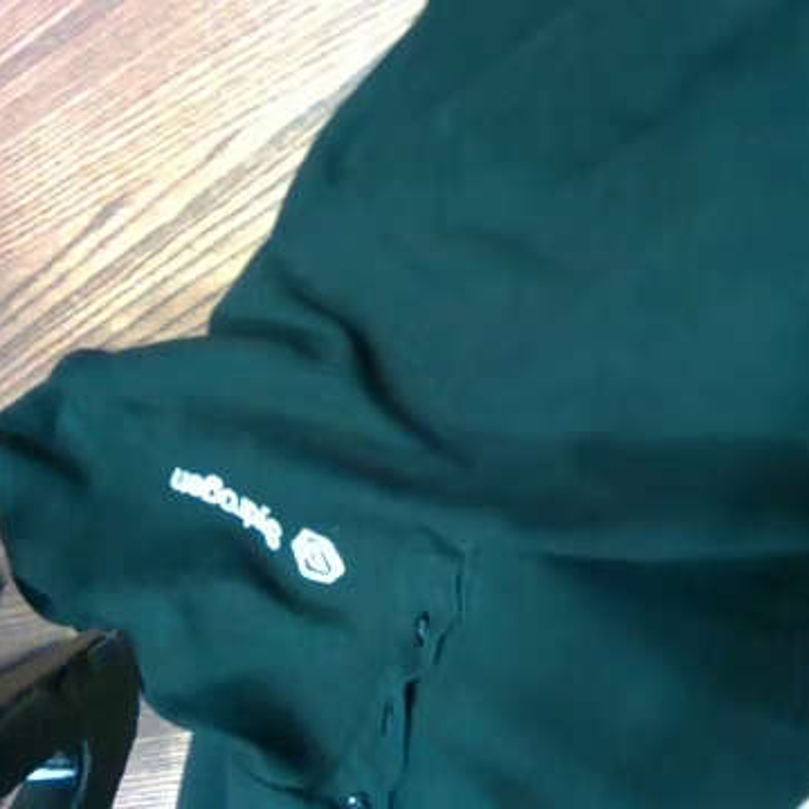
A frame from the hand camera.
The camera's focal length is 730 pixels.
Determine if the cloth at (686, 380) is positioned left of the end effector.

no

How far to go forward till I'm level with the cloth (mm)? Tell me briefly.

Roughly 156 millimetres.

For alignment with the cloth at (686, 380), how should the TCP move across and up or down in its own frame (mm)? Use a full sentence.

It's 70 millimetres right and 25 millimetres down in the gripper's frame.

